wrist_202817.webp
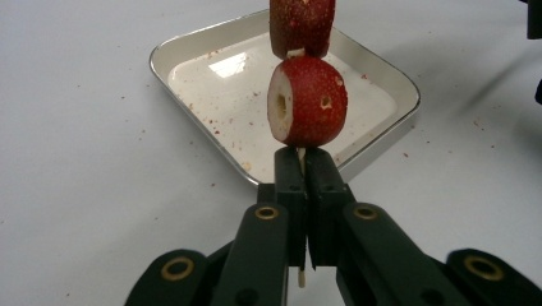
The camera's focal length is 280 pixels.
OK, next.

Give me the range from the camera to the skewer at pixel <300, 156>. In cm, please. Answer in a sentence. In camera coordinates, the skewer at pixel <300, 156> has a depth of 9.7 cm.
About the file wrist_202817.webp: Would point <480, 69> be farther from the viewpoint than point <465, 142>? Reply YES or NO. YES
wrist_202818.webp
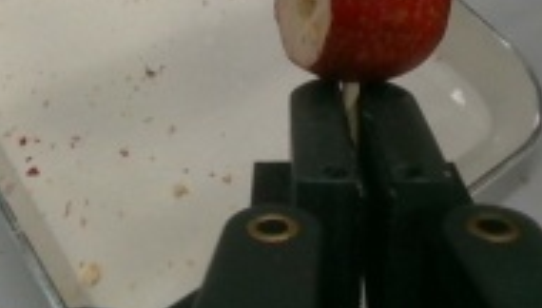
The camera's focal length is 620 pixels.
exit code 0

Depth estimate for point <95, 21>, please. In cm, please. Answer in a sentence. Relative to the camera, point <95, 21> sits at a depth of 18.7 cm.
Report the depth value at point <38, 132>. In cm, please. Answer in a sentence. In camera coordinates, point <38, 132> has a depth of 16.3 cm.
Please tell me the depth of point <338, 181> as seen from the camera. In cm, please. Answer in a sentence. The depth at point <338, 181> is 7.7 cm.
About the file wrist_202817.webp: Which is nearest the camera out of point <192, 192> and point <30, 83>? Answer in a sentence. Between point <192, 192> and point <30, 83>, the one closer to the camera is point <192, 192>.
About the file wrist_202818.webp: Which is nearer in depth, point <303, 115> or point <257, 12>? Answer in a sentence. Point <303, 115> and point <257, 12> differ in depth, and the closer of them is point <303, 115>.
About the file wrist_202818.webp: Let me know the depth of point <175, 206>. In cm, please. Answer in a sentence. The depth of point <175, 206> is 15.9 cm.
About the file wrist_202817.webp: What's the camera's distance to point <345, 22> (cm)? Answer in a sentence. The depth of point <345, 22> is 28.5 cm.
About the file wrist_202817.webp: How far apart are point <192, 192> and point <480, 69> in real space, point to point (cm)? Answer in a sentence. The distance separating point <192, 192> and point <480, 69> is roughly 28.4 cm.
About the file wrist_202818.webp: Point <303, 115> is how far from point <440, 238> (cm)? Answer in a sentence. The distance separating point <440, 238> and point <303, 115> is roughly 2.9 cm.
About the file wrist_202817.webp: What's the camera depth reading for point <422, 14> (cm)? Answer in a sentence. The depth at point <422, 14> is 31.8 cm.
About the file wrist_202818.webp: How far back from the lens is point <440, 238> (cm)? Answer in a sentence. The estimated depth of point <440, 238> from the camera is 7.0 cm.
